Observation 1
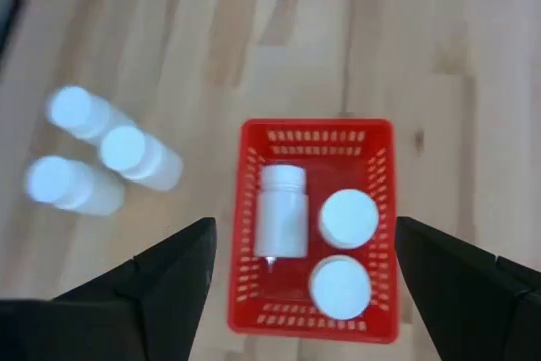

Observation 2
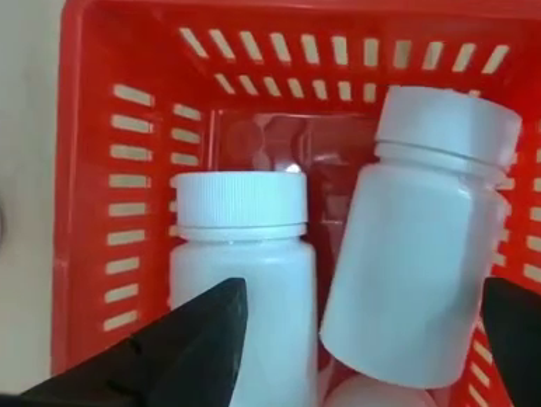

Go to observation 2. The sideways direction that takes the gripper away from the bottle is left.
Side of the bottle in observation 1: left.
